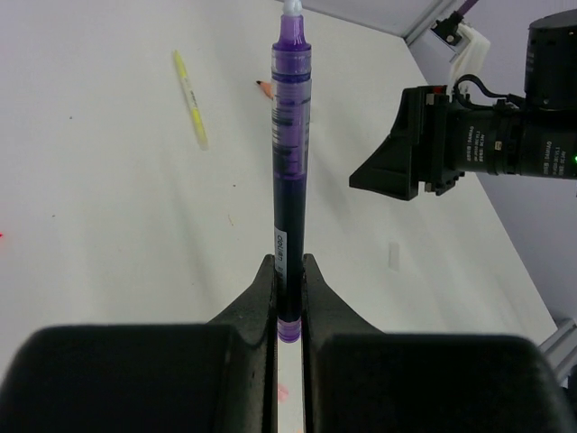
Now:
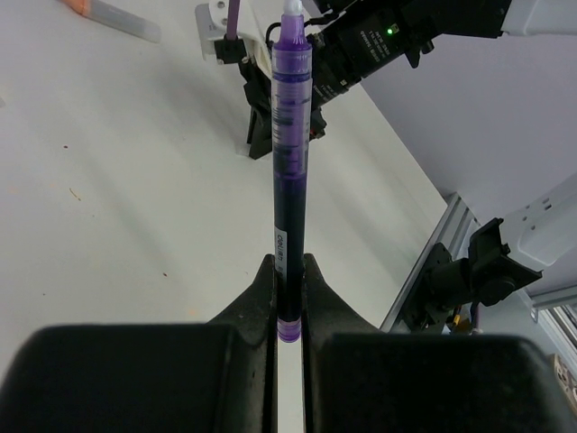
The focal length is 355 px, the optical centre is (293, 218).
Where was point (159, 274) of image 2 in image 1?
hidden
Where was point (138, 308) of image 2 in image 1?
hidden
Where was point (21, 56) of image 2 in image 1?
[226, 119]
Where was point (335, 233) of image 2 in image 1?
[425, 315]
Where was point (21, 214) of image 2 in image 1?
[196, 224]
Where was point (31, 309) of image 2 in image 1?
[182, 292]
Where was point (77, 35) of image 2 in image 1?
[262, 110]
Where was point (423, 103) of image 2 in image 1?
[547, 217]
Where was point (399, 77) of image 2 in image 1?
[526, 187]
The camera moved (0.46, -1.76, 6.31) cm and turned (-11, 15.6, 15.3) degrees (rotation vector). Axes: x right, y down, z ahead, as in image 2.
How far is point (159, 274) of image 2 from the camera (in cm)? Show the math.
In image 1: hidden, so can't triangulate
Depth ≈ 30.1 cm
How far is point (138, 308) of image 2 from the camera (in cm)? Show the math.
In image 1: hidden, so can't triangulate
Depth ≈ 27.9 cm
